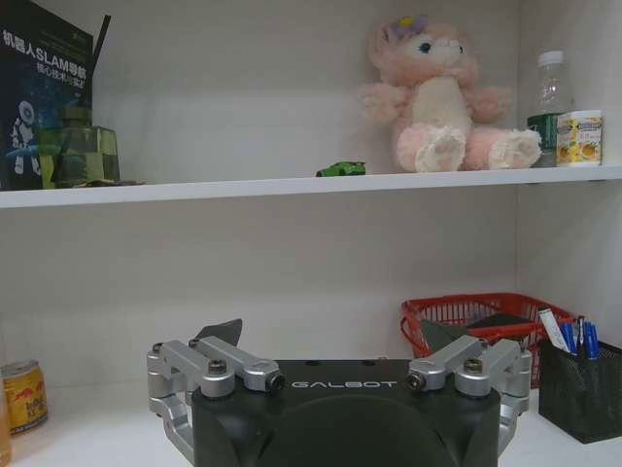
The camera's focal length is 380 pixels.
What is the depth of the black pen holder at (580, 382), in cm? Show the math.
True size ≈ 12.3 cm
Endpoints: (580, 345), (580, 441)
Apparent size = 441 - 345 = 96 px
Distance from the camera = focal length × true size / apparent size = 380 × 12.3 / 96 = 48.7 cm
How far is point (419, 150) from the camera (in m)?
0.515
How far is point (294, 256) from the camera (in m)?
0.715
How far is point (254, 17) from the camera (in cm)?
65.9
